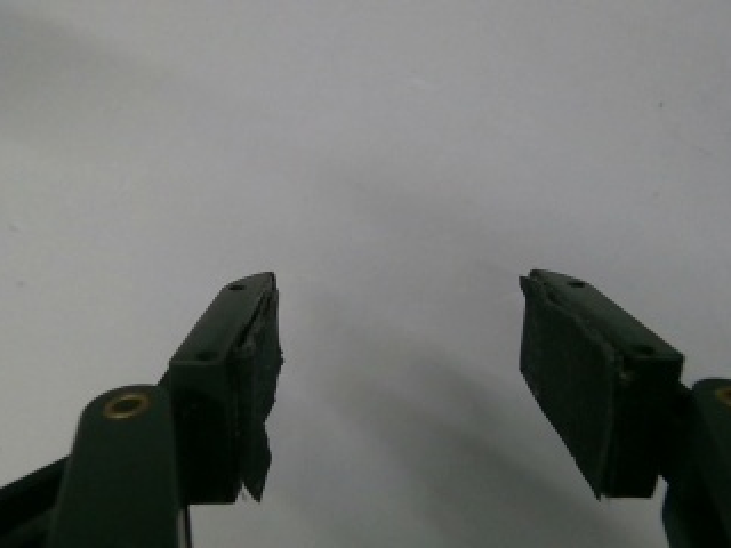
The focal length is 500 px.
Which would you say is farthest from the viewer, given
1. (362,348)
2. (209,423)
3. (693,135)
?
(693,135)

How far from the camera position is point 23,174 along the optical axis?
6.39 inches

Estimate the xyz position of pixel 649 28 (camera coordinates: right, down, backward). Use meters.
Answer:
(0.098, -0.085, -0.171)

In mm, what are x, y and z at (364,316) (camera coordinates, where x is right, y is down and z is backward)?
(0, 11, -133)

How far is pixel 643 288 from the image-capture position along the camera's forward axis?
0.429 ft

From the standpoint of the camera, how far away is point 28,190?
0.159m

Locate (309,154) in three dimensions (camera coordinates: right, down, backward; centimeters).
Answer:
(-1.8, -3.8, -15.7)

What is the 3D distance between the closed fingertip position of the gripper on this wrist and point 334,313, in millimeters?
26

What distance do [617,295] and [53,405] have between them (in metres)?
0.150

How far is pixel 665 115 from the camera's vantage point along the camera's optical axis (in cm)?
15.5

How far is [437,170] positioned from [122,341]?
10.3 centimetres

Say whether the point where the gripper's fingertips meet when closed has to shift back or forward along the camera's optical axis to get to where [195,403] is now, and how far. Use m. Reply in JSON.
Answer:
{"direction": "back", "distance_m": 0.046}

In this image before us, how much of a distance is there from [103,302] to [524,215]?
12.3cm

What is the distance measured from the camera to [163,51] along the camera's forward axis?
7.14 inches

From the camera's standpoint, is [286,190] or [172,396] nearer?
[172,396]

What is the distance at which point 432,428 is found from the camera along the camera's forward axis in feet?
0.391

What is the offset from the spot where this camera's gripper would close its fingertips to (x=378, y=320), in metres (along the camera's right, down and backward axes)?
(-0.004, 0.004, -0.020)

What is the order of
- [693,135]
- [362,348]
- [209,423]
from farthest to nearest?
[693,135], [362,348], [209,423]

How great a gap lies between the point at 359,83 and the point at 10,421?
0.144m

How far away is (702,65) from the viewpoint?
6.39 inches

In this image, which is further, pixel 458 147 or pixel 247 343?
pixel 458 147

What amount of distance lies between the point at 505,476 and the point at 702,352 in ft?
0.190

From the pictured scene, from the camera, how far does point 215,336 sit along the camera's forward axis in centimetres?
7.4

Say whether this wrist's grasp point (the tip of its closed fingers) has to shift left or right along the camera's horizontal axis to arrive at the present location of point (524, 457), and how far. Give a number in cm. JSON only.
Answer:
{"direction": "right", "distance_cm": 2.9}

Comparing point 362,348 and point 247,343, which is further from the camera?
point 362,348

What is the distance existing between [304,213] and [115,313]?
0.061 meters

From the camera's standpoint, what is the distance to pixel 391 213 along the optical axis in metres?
0.146
